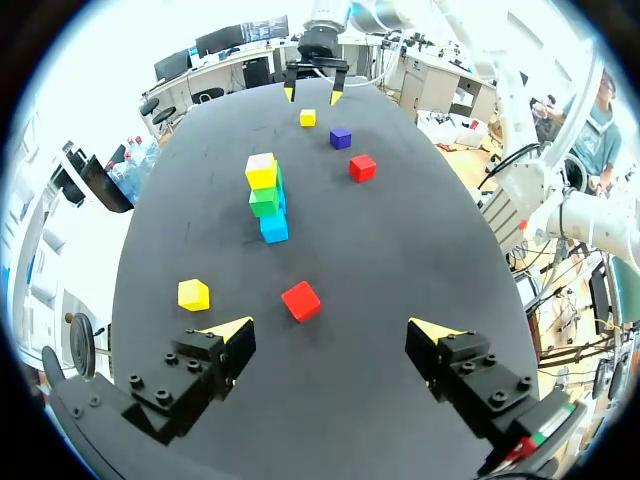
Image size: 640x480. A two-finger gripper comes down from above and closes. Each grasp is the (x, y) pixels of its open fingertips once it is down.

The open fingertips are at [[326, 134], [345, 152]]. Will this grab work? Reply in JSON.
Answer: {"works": true}

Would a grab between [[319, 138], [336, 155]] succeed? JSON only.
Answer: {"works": false, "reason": "slips"}

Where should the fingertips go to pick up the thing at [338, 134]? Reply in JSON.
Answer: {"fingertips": [[324, 141], [355, 142]]}

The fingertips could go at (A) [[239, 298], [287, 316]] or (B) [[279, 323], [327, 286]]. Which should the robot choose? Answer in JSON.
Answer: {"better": "B", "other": "finger_hits_object"}

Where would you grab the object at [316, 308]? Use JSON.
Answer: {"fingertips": [[284, 317], [322, 291]]}

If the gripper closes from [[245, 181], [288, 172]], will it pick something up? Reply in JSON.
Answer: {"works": true}

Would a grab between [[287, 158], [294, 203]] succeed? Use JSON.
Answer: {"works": false, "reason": "slips"}

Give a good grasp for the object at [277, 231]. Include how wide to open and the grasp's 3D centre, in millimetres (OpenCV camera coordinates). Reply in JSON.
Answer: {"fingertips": [[243, 196], [287, 188]], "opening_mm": 55, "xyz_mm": [-77, -62, 235]}

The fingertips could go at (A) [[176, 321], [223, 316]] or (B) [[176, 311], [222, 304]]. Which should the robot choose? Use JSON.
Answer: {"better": "B", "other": "slips"}

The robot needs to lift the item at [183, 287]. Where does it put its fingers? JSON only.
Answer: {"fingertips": [[189, 324], [201, 271]]}

